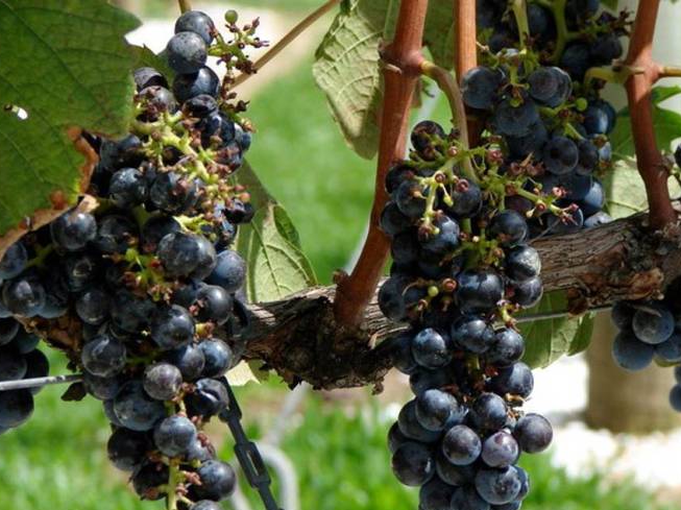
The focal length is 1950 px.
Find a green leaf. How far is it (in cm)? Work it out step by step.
Pixel: (270, 246)
Opposite edges: (247, 164), (283, 296)
Span in pixels = sqrt((283 - 247)^2 + (296 - 164)^2) = 137 px
True span: about 5.3 cm
Depth = focal length * true span / span in pixels = 1950 * 5.3 / 137 = 75.4 cm
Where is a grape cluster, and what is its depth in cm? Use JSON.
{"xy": [151, 304], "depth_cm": 60.4}
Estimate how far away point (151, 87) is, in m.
0.63
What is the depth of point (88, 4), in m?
0.61
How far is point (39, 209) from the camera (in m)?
0.60
